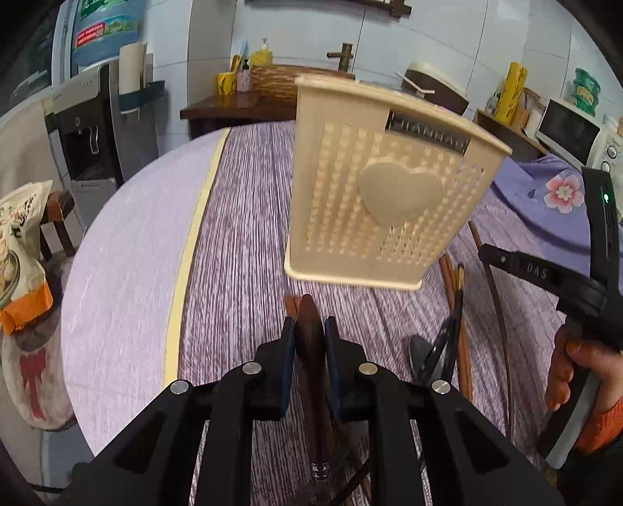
The point at column 289, row 373 has a depth from the camera of 81 millimetres.
The depth of the point at column 362, row 162 is 124 millimetres.
The extra depth of the point at column 476, row 161 over the point at column 210, row 430 is 64 millimetres.
Between the point at column 497, row 276 and the point at column 355, row 151, the one lying at greater depth is the point at column 497, row 276.
The real-world distance between the point at column 362, row 162 and the point at column 210, row 430 is approximately 138 millimetres.
From the viewpoint of this photo, the point at column 343, row 464 is 110 millimetres away.
A string stretched from the point at column 289, row 373 to the point at column 343, row 464 would measure 97 millimetres.
